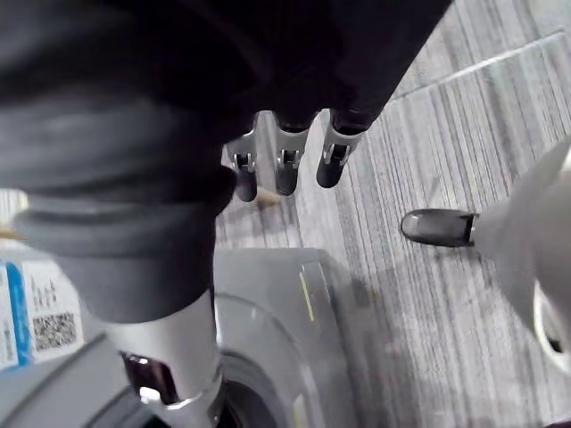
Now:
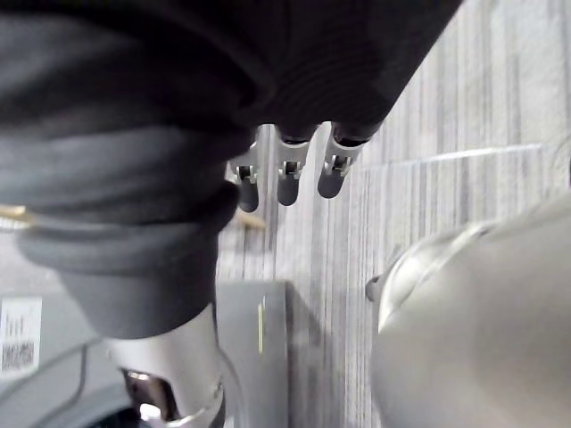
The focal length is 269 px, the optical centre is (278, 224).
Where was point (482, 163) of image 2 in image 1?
[505, 67]
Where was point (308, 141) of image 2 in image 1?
moved
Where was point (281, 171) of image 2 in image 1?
moved
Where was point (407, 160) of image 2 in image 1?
[421, 87]
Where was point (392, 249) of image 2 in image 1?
[430, 183]
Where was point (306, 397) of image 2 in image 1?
[368, 366]
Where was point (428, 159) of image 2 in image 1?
[445, 79]
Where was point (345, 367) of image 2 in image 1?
[405, 323]
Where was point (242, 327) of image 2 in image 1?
[291, 294]
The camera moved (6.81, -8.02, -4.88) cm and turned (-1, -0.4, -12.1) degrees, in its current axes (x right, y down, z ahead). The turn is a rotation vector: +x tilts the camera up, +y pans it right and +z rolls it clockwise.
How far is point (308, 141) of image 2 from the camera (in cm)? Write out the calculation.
Match in image 1: it moved, so can't triangulate
Estimated depth ≈ 13.9 cm
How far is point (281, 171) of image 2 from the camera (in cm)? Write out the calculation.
Match in image 1: it moved, so can't triangulate
Estimated depth ≈ 16.9 cm
